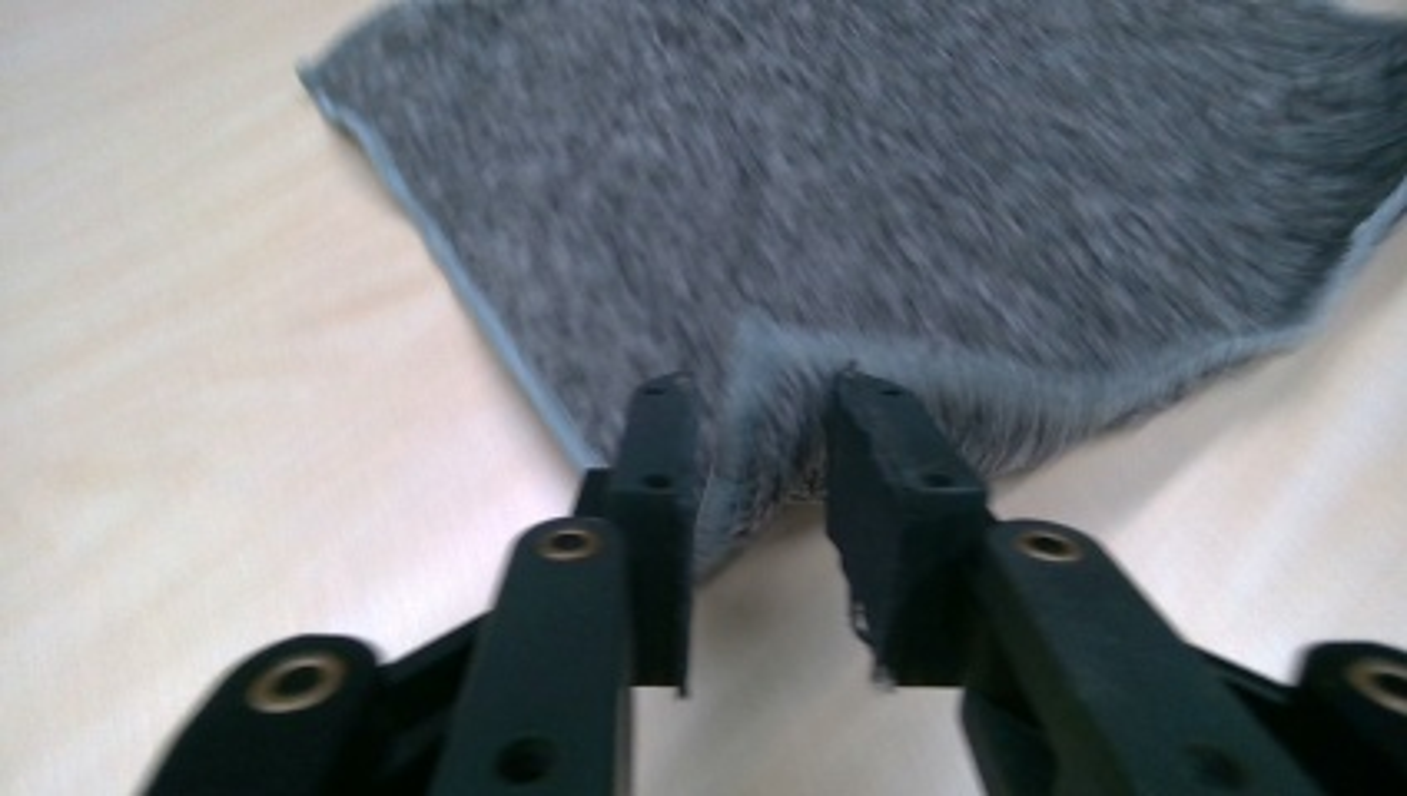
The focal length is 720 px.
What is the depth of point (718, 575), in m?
0.133
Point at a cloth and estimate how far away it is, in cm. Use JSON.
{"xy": [864, 184], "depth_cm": 19.8}
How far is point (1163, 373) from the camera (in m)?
0.158
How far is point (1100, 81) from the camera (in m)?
0.220
